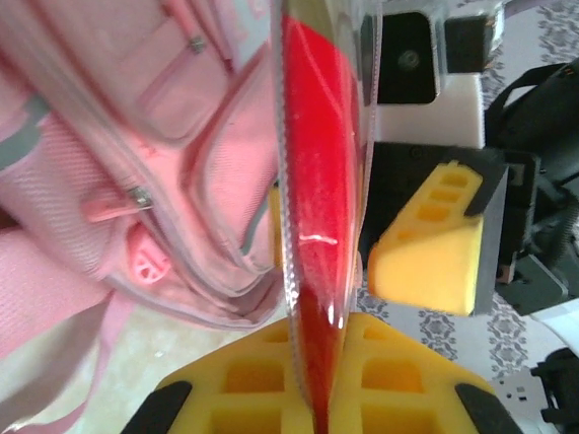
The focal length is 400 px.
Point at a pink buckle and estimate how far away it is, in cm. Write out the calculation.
Position in the image: (149, 262)
Edges: (130, 266), (157, 245)
Size in the image = sqrt((157 - 130)**2 + (266 - 245)**2) = 34 px
Real size ~ 2.0 cm
Distance = focal length * real size / size in the image = 400 * 2.0 / 34 = 23.5 cm
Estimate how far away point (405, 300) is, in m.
0.123
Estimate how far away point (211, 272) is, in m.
0.289
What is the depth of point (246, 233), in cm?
32.8
